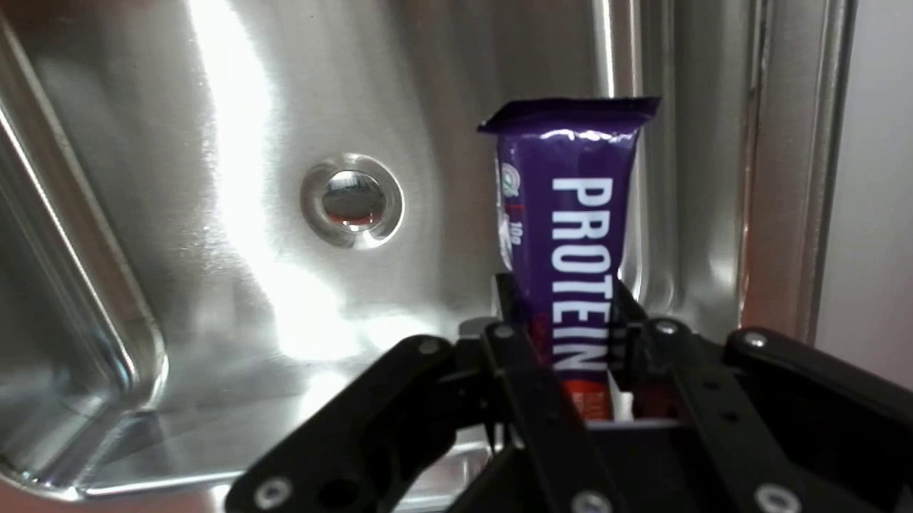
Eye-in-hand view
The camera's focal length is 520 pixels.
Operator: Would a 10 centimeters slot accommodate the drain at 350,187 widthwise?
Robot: yes
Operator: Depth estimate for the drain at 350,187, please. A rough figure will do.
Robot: ~35 centimeters
